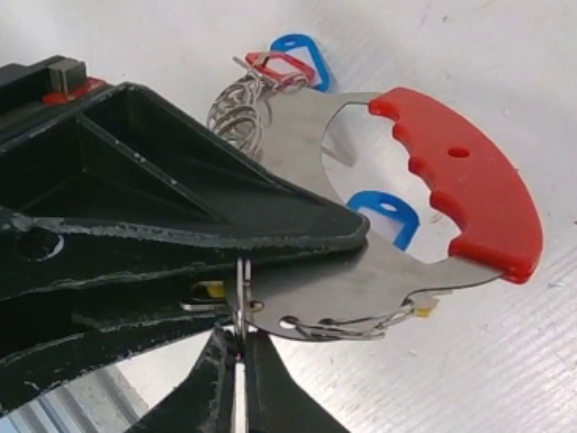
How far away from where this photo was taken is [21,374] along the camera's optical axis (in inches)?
5.51

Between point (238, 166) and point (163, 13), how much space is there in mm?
208

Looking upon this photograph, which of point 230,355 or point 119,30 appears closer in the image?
point 230,355

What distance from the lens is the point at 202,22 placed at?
1.099 feet

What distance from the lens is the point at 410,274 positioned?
0.527ft

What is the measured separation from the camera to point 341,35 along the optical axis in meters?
0.311

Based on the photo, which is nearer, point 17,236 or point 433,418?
point 17,236

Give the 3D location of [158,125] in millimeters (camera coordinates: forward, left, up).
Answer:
(171, 37, 25)

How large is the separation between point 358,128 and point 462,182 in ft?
0.400

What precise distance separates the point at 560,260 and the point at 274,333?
0.182 metres

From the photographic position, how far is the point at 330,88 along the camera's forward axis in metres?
0.311

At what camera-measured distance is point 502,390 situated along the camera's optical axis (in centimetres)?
28.1

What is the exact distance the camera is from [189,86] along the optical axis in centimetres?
33.6

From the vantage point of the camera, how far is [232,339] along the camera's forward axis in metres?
0.132

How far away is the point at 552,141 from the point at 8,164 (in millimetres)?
231

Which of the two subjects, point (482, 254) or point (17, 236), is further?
point (482, 254)

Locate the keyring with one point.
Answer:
(240, 116)

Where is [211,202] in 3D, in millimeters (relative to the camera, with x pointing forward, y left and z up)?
(158, 20, 3)
